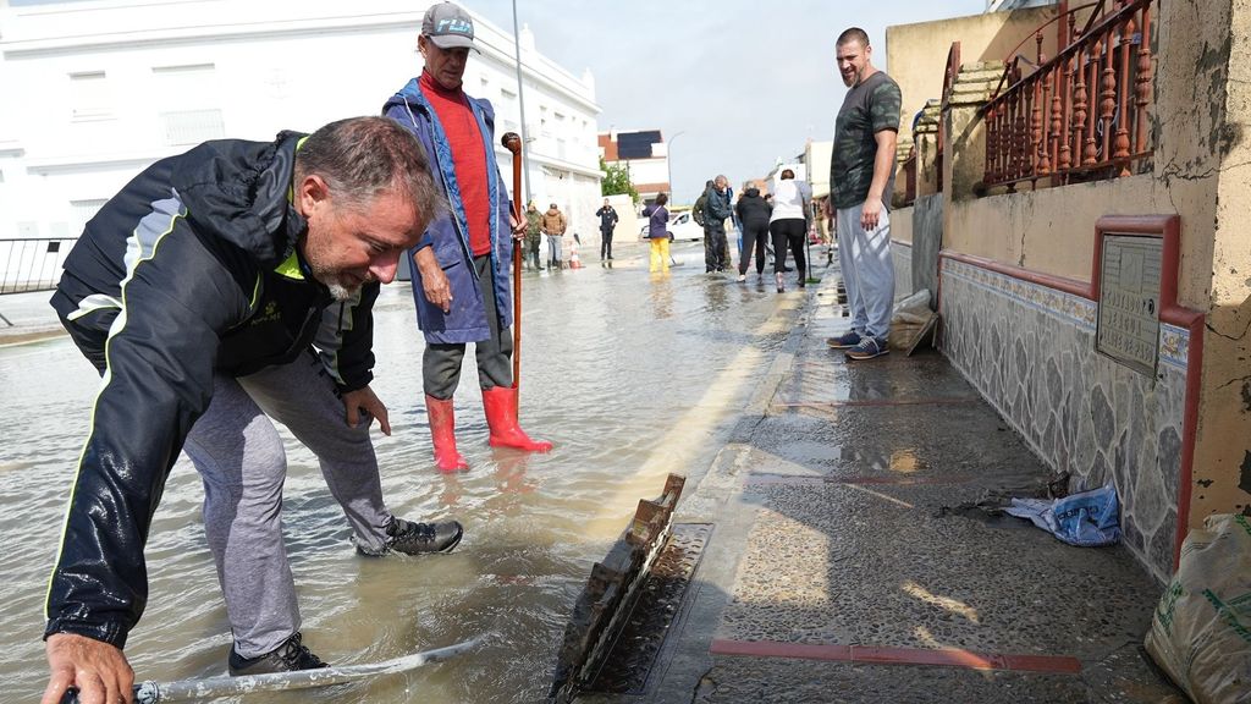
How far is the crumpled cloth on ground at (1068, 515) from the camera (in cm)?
276.6
